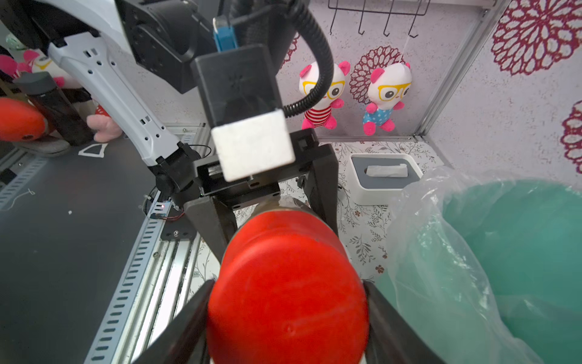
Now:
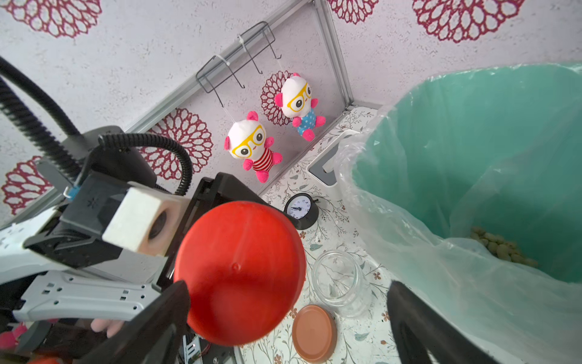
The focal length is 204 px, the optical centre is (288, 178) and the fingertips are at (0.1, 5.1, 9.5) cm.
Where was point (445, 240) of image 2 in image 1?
[514, 339]
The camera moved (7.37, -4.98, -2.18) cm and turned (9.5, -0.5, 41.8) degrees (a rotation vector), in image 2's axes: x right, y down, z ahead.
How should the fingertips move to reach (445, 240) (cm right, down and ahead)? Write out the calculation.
Same point in image 1: (514, 339)
Lens distortion: small
Without the rotation = (514, 339) rotated by (-9.5, 0.5, -41.8) degrees = (602, 176)
Disparity in x = 602 - 445 = 157 px
Pixels from centre = 602 - 288 = 314 px
Depth = (focal length * move right - pixels from centre * move ahead) / disparity = (204 * 7.37 - 314 * (-2.18)) / 157 = (1503.48 - (-684.52)) / 157 = 2188 / 157 = 13.9 cm
Right of the camera ~ 10.7 cm
Down from the camera ~ 4.0 cm
From the fingertips = (right, down, depth) - fingertips = (10.7, 4.0, 13.9) - (0.1, 5.1, 9.5) = (10.6, -1.1, 4.4) cm
Between the fingers? no
